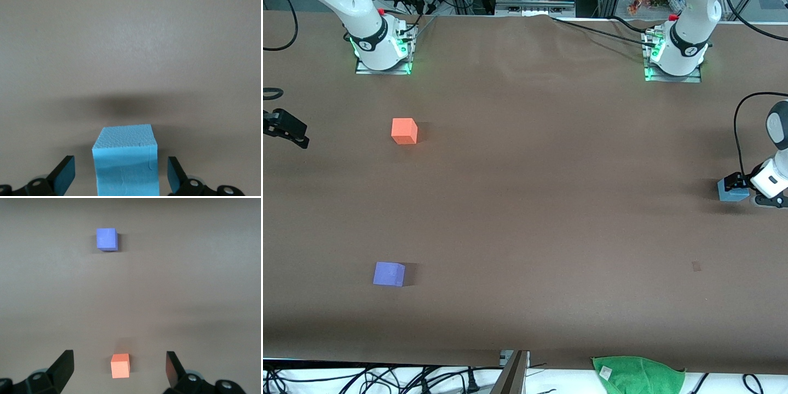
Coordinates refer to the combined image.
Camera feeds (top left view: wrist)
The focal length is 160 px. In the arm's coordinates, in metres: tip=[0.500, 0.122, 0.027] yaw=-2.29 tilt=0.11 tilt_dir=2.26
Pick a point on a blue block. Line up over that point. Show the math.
Blue block: at (125, 161)
Where the gripper would land: (121, 159)
Error right in the picture ≈ 0.005 m
Error up in the picture ≈ 0.014 m
Picture right, in the arm's axes = (cos(yaw), sin(yaw)) = (cos(-2.29), sin(-2.29)) = (-0.659, -0.752)
Picture up, in the arm's axes = (-sin(yaw), cos(yaw)) = (0.752, -0.659)
Move = error right × picture right + error up × picture up = 0.005 × (-0.659, -0.752) + 0.014 × (0.752, -0.659) = (0.007, -0.013) m
Target = tip + move = (0.500, 0.122) + (0.007, -0.013) = (0.507, 0.109) m
Distance to move = √(0.007² + (-0.013)²) = 0.015 m
Lined up already (within 0.02 m)? 0.015 < 0.02, so yes
